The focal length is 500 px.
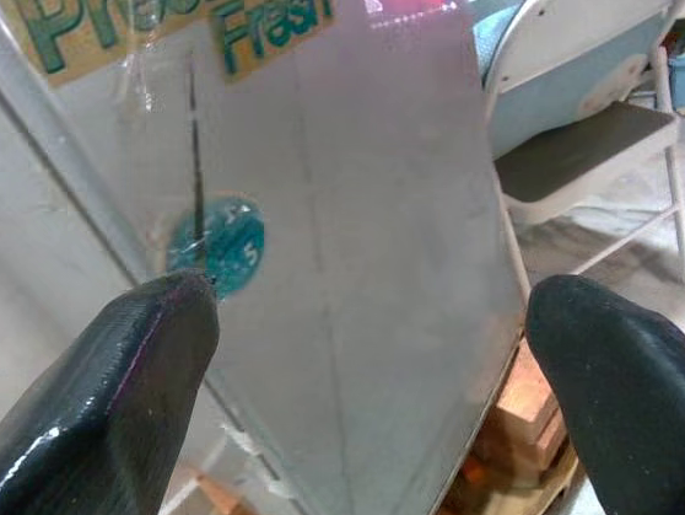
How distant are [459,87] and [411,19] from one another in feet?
0.386

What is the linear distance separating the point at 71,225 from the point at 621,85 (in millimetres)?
990

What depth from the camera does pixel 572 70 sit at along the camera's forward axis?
823 millimetres

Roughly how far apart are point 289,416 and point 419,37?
0.372 meters

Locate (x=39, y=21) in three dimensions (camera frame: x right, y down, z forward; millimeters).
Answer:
(-141, -110, 235)

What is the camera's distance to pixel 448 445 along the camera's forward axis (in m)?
0.662

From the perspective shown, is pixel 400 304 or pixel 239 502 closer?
pixel 400 304

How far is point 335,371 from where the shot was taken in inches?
17.66

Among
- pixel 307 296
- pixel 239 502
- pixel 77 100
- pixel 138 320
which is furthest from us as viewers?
pixel 239 502

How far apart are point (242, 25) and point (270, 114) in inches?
2.28

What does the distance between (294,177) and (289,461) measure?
0.779 ft

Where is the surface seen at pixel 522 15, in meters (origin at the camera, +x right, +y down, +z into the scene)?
(0.229, -0.308, 0.639)

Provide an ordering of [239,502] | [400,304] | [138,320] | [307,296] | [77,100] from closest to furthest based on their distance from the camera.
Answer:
[138,320] < [77,100] < [307,296] < [400,304] < [239,502]

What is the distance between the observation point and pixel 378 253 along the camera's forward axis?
476 mm

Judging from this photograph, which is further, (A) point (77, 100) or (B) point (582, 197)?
(B) point (582, 197)

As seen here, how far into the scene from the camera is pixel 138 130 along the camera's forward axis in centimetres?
27.6

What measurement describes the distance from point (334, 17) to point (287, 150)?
112mm

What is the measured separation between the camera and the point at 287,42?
1.143ft

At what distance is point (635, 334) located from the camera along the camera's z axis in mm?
72

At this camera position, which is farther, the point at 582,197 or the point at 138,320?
the point at 582,197

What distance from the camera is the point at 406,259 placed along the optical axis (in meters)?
0.518

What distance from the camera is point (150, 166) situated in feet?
0.935

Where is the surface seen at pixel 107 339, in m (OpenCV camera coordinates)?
(-0.032, 0.011, 0.066)
